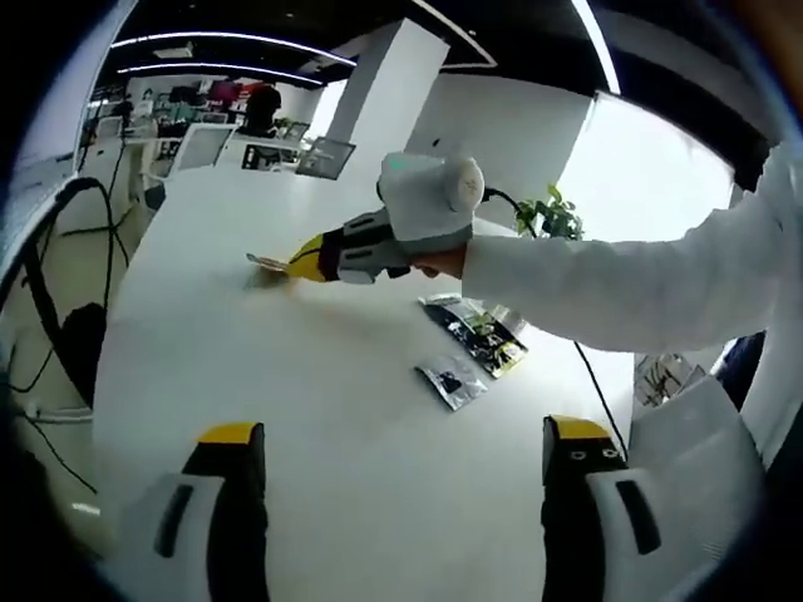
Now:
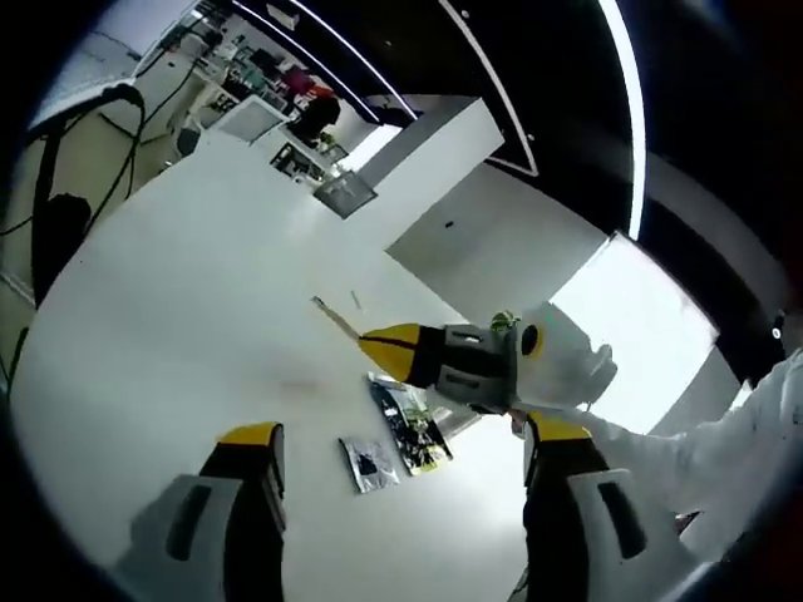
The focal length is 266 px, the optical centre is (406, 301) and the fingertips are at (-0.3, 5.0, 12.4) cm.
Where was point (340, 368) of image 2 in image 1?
[391, 304]
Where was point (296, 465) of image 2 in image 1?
[381, 407]
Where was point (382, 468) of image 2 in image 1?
[465, 380]
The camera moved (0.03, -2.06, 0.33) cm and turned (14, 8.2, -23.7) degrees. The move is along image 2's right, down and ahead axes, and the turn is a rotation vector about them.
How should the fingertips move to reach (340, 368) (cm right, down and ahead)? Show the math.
Same point in image 1: (391, 304)
Lens distortion: too large to triangulate
Depth by eye ≈ 33.2 cm
Right of the camera ≈ -8.6 cm
Down from the camera ≈ 8.6 cm
Offset = (right, down, depth) − fingertips = (-8.6, 8.6, 33.2) − (-0.3, 5.0, 12.4) = (-8.3, 3.6, 20.8) cm
If I closed now, would that point be between the fingertips? no
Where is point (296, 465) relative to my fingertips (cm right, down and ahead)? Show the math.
Same point in image 1: (381, 407)
Lens distortion: too large to triangulate
Depth by eye ≈ 17.6 cm
Right of the camera ≈ -9.1 cm
Down from the camera ≈ 13.6 cm
Offset = (right, down, depth) − fingertips = (-9.1, 13.6, 17.6) − (-0.3, 5.0, 12.4) = (-8.8, 8.6, 5.2) cm
If I closed now, would that point be between the fingertips? no
